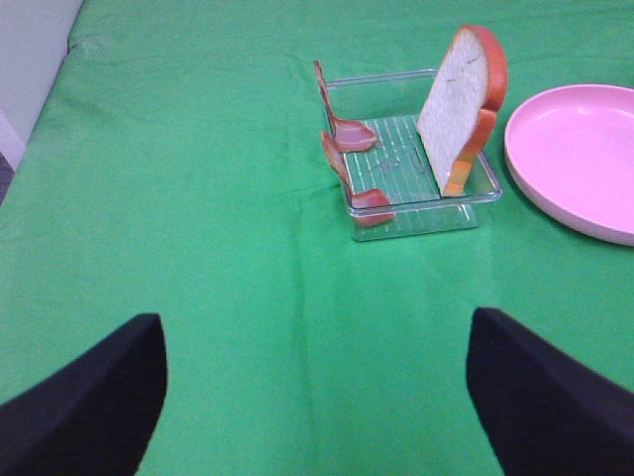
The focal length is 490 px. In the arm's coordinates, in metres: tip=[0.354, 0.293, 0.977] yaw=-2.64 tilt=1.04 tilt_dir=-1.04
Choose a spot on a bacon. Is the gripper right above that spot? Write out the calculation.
Bacon: pixel (342, 130)
Spot straight below the gripper: below the picture
Error right in the picture ≈ 0.023 m
Error up in the picture ≈ 0.360 m
Picture right, in the arm's axes = (cos(yaw), sin(yaw)) = (cos(-2.64), sin(-2.64)) = (-0.877, -0.481)
Picture up, in the arm's axes = (-sin(yaw), cos(yaw)) = (0.481, -0.877)
Move = error right * picture right + error up * picture up = 0.023 * (-0.877, -0.481) + 0.360 * (0.481, -0.877) = (0.153, -0.327) m
Target = tip + move = (0.354, 0.293) + (0.153, -0.327) = (0.507, -0.034) m
Length of the move = sqrt(0.153^2 + (-0.327)^2) = 0.361 m
Lined up (within 0.02 m)? 0.361 >= 0.02, so no
